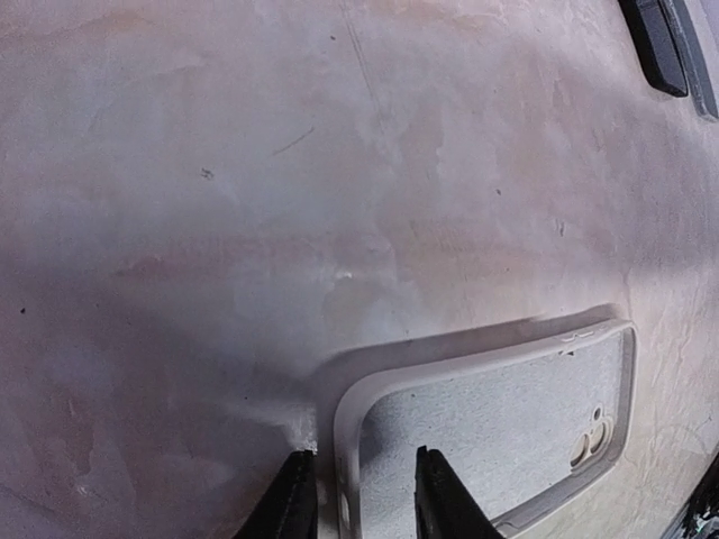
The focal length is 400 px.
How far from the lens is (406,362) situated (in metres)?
0.11

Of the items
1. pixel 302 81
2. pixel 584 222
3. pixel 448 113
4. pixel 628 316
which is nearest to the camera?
pixel 302 81

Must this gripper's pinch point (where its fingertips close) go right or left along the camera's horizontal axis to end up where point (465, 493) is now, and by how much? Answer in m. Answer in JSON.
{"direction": "right", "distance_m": 0.020}

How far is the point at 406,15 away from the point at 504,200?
7.0 centimetres

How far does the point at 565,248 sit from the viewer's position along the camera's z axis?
0.465 feet

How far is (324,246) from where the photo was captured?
0.10 m

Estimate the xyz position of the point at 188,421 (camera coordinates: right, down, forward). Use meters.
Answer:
(-0.041, 0.036, 0.084)

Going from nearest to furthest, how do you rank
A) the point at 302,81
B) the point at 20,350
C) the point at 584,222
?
the point at 20,350
the point at 302,81
the point at 584,222

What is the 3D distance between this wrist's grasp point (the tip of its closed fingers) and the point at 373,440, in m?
0.01

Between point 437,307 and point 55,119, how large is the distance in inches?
4.46

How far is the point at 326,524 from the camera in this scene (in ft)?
0.33

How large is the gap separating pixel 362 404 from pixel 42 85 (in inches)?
4.58

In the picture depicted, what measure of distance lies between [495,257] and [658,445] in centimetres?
22.9

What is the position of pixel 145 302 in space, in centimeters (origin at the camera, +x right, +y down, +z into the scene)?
(-4.8, 0.7, 8.0)

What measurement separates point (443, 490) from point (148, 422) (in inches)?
2.67

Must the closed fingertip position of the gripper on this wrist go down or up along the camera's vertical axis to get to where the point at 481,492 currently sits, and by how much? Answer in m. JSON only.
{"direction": "down", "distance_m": 0.031}

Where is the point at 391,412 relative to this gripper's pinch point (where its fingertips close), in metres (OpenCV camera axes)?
(0.007, -0.010, 0.013)

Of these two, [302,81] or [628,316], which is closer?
[302,81]

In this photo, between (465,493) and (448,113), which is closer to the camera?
(465,493)

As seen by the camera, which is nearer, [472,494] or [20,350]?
[20,350]

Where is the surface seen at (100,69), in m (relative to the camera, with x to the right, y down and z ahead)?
(-0.062, -0.048, 0.072)

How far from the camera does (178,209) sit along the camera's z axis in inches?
3.26

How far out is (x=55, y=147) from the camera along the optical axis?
0.226 ft

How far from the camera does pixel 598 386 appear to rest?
157 millimetres

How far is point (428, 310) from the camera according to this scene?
113mm

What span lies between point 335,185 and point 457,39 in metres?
0.07

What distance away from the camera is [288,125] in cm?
9.4
